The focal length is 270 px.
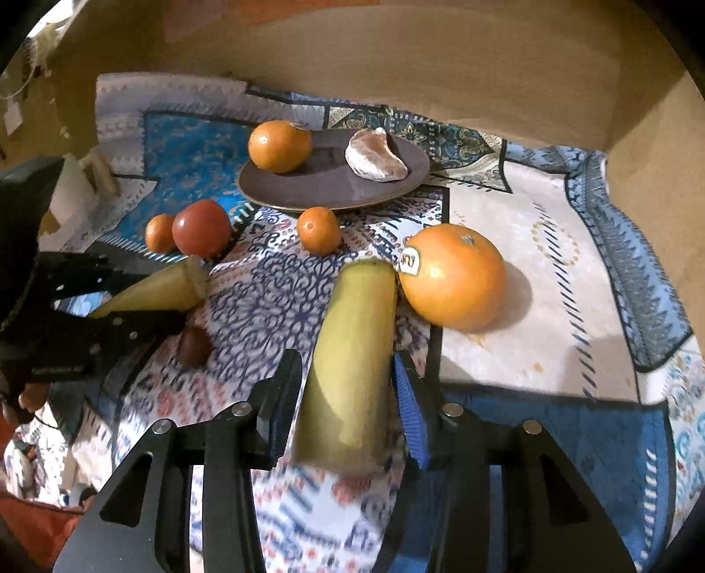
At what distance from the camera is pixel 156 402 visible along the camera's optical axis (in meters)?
0.12

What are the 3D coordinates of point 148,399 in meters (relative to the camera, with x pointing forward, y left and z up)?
(0.122, 0.116, -0.063)

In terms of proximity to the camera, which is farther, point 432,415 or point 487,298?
point 487,298

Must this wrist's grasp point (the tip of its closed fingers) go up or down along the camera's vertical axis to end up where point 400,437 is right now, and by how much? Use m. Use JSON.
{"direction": "down", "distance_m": 0.027}

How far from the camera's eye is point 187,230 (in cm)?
17.9

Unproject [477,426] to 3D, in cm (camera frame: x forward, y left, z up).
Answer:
(6.6, -3.9, -3.9)

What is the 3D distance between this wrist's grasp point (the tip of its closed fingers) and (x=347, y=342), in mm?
31

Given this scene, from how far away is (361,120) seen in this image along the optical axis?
0.31 meters

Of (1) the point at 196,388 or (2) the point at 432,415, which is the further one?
(1) the point at 196,388

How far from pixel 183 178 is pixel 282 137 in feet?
0.60

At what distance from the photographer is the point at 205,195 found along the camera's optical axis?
275 mm

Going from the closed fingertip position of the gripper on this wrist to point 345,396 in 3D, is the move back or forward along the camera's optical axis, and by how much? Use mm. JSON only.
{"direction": "back", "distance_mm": 38}

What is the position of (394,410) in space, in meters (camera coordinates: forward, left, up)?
(0.112, -0.022, -0.053)

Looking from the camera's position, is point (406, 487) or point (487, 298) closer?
point (406, 487)

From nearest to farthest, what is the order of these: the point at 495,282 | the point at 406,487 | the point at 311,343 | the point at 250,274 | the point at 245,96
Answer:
the point at 406,487 < the point at 495,282 < the point at 311,343 < the point at 250,274 < the point at 245,96

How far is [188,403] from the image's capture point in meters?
0.12

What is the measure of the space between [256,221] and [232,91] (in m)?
0.21

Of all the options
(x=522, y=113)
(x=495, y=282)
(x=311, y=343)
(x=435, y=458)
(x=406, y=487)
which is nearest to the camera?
(x=435, y=458)

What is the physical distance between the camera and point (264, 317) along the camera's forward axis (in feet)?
0.53

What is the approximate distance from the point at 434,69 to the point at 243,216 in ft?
0.94

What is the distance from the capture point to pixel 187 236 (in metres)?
0.18

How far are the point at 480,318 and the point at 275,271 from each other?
13.6cm

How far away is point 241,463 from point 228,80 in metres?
0.40

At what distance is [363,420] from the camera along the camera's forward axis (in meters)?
0.09

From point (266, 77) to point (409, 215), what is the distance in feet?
1.07

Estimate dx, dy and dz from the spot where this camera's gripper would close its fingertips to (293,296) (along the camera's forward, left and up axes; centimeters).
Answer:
(4.1, 3.3, 3.4)

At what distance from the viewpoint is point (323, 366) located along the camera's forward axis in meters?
0.10
